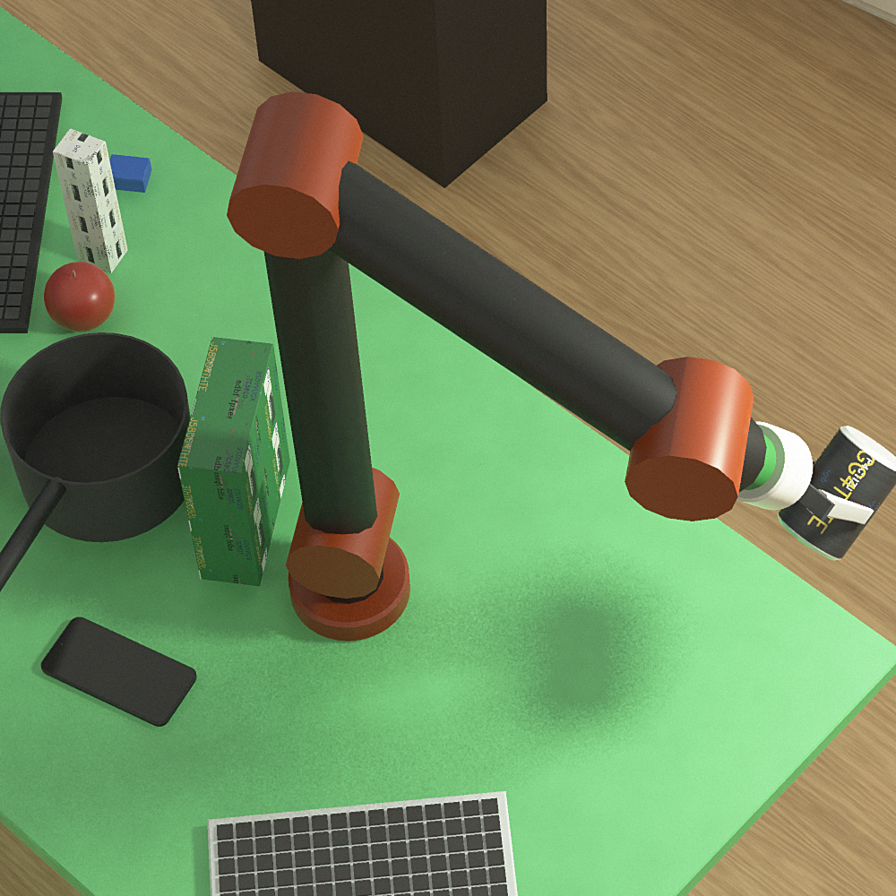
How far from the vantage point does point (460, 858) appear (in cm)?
274.1

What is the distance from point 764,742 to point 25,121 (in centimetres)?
118.7

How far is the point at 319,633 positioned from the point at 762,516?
128.7 cm

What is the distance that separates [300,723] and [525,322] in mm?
667

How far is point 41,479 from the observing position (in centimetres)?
291.0

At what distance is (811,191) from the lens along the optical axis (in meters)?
4.391

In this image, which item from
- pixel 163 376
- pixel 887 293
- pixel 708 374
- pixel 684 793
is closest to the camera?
pixel 708 374

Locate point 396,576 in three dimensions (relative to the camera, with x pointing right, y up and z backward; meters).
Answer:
(-0.054, -0.135, -2.910)

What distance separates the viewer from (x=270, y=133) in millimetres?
2360

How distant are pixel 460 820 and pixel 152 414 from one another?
61.8 centimetres

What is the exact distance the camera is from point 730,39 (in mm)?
4583

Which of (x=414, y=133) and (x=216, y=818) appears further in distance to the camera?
(x=414, y=133)

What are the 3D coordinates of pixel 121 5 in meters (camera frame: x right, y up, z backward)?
(-0.551, 0.746, -4.675)

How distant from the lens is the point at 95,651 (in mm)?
2902

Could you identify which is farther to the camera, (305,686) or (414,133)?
(414,133)

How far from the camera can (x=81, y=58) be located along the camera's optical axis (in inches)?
181.44

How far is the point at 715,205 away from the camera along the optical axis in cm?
438.1
